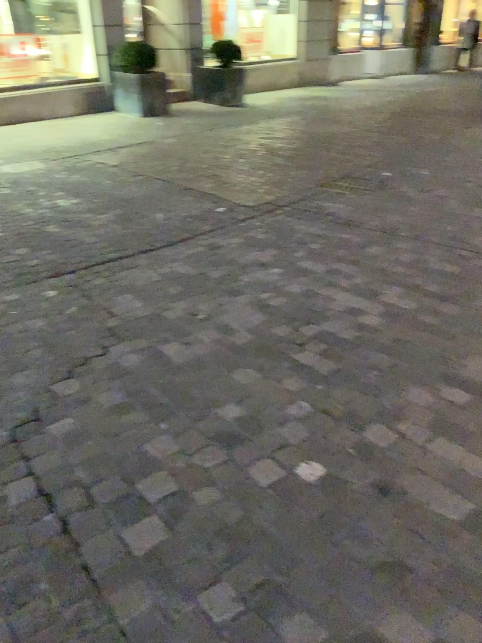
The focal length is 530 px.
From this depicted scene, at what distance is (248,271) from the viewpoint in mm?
3176

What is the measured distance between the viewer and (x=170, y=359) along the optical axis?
2332 mm

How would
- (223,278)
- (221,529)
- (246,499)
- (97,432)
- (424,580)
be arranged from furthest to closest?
(223,278) → (97,432) → (246,499) → (221,529) → (424,580)

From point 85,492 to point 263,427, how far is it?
0.64m

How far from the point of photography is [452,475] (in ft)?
5.52

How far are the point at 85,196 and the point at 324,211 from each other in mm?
2017

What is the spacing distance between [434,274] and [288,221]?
1.29m

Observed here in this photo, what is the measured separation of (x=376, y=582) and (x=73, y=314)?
1.95 meters

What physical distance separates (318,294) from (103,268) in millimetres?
1322

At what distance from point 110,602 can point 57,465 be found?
57cm

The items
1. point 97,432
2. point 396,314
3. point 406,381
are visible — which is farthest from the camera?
point 396,314

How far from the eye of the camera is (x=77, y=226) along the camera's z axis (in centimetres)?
391

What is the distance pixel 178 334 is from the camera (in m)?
2.53

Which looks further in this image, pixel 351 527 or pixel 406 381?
pixel 406 381

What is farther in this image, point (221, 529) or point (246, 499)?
point (246, 499)

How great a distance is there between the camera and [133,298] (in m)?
2.87

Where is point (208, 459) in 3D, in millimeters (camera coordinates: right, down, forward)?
(-105, 480, 1762)

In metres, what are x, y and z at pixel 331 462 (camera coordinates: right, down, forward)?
(0.30, 0.48, 1.74)

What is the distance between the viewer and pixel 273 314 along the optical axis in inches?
106

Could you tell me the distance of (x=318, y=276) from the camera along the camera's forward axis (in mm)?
3092

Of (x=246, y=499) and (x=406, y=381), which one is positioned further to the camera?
(x=406, y=381)

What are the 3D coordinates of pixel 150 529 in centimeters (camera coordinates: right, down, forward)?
(-25, 61, 151)

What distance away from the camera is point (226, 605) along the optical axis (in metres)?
1.31
